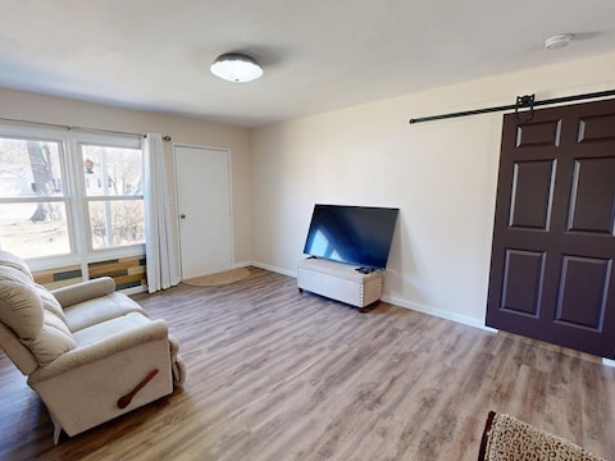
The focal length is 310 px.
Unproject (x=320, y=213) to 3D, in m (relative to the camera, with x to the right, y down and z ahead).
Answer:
(0.17, -0.23, 4.14)

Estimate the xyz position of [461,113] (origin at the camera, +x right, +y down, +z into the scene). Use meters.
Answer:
(1.41, -1.07, 2.92)

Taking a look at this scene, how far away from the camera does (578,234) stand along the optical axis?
2474 millimetres

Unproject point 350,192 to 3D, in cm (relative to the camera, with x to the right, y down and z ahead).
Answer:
(52, -46, 387)

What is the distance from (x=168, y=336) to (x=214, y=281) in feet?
8.20

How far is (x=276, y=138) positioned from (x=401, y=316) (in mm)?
3008

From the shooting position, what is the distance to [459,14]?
172 centimetres

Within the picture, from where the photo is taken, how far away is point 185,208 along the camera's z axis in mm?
4337

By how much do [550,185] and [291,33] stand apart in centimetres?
229

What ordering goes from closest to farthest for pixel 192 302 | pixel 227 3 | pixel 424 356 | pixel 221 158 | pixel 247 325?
pixel 227 3
pixel 424 356
pixel 247 325
pixel 192 302
pixel 221 158

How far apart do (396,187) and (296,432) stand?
8.38ft

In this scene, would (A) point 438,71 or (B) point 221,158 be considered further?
(B) point 221,158

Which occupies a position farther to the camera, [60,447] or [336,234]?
[336,234]

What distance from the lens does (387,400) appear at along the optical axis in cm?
205

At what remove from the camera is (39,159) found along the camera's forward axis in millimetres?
3104

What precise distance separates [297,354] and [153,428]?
1.15 m

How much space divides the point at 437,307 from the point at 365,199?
1.42m

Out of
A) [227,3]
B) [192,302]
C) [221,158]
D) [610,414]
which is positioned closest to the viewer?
[227,3]

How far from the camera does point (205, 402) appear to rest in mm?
1976

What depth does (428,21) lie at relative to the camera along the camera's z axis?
1.78 m

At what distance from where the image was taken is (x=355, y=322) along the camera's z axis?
319 cm

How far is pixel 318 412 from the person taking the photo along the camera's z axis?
1.92 meters

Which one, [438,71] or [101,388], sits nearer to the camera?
[101,388]
